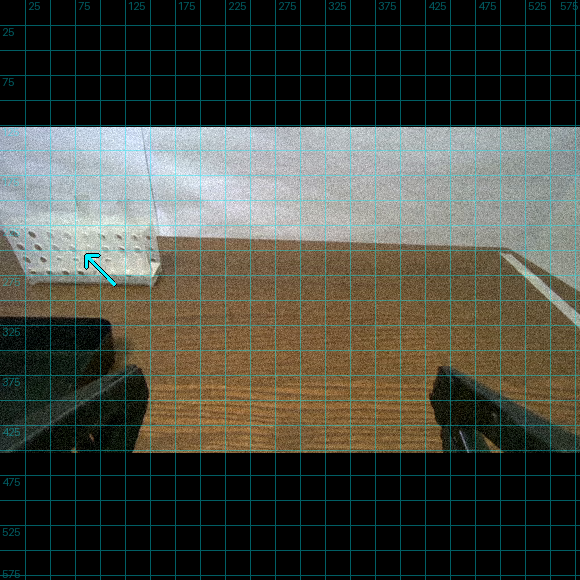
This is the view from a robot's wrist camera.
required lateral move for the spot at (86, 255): left
